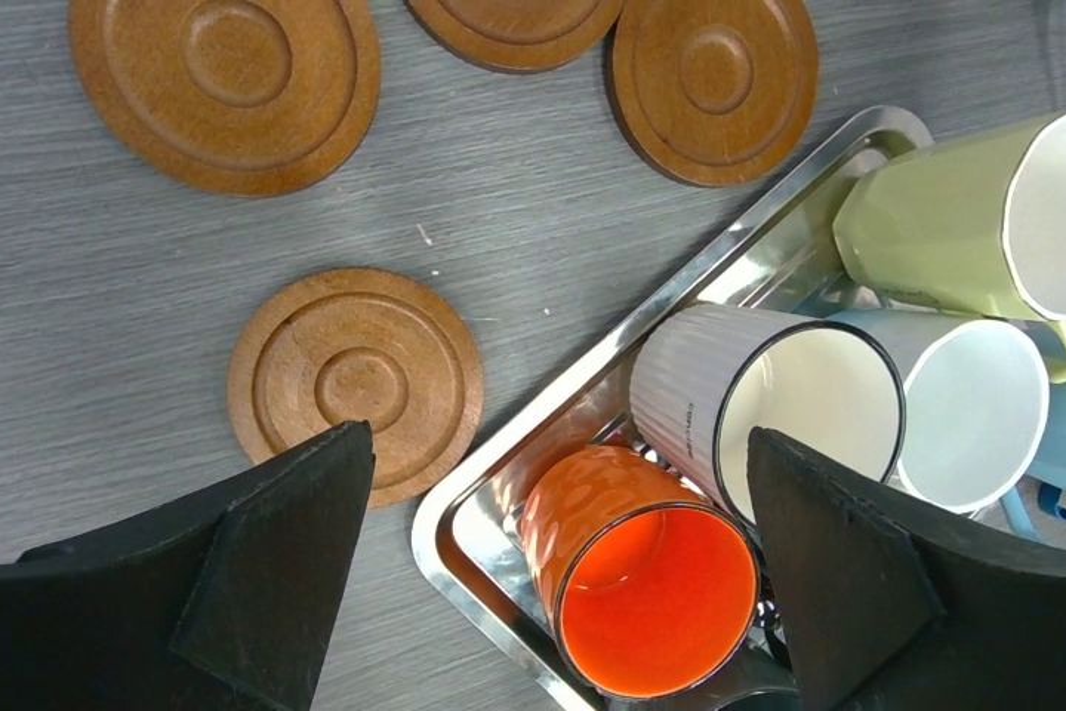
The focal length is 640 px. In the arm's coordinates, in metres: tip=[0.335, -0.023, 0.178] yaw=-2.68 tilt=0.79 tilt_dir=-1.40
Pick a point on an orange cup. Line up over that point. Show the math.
Orange cup: at (640, 559)
Where the gripper would land: (471, 357)
Gap right in the picture ≈ 0.085 m
Gap up in the picture ≈ -0.107 m
Picture right, in the arm's axes = (cos(yaw), sin(yaw)) = (cos(-2.68), sin(-2.68)) = (-0.895, -0.445)
Picture up, in the arm's axes = (-sin(yaw), cos(yaw)) = (0.445, -0.895)
Move = gap right × picture right + gap up × picture up = 0.085 × (-0.895, -0.445) + (-0.107) × (0.445, -0.895) = (-0.124, 0.058) m
Target = tip + move = (0.335, -0.023) + (-0.124, 0.058) = (0.211, 0.035) m
Distance to move = √((-0.124)² + 0.058²) = 0.137 m
Already lined up (within 0.02 m)? 0.137 ≥ 0.02, so no
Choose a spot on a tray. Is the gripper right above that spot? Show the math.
Tray: at (766, 267)
Where the gripper would land: (471, 357)
Gap right in the picture ≈ 0.157 m
Gap up in the picture ≈ 0.042 m
Picture right, in the arm's axes = (cos(yaw), sin(yaw)) = (cos(-2.68), sin(-2.68)) = (-0.895, -0.445)
Picture up, in the arm's axes = (-sin(yaw), cos(yaw)) = (0.445, -0.895)
Move = gap right × picture right + gap up × picture up = 0.157 × (-0.895, -0.445) + 0.042 × (0.445, -0.895) = (-0.122, -0.107) m
Target = tip + move = (0.335, -0.023) + (-0.122, -0.107) = (0.213, -0.130) m
Distance to move = √((-0.122)² + (-0.107)²) = 0.162 m
Lined up (within 0.02 m)? 0.162 ≥ 0.02, so no
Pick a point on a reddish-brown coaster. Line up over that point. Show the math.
Reddish-brown coaster: at (230, 82)
Where the gripper would land: (471, 357)
Gap right in the picture ≈ -0.095 m
Gap up in the picture ≈ 0.113 m
Picture right, in the arm's axes = (cos(yaw), sin(yaw)) = (cos(-2.68), sin(-2.68)) = (-0.895, -0.445)
Picture up, in the arm's axes = (-sin(yaw), cos(yaw)) = (0.445, -0.895)
Move = gap right × picture right + gap up × picture up = -0.095 × (-0.895, -0.445) + 0.113 × (0.445, -0.895) = (0.135, -0.059) m
Target = tip + move = (0.335, -0.023) + (0.135, -0.059) = (0.470, -0.082) m
Distance to move = √(0.135² + (-0.059)²) = 0.147 m
Already lined up (within 0.02 m)? 0.147 ≥ 0.02, so no
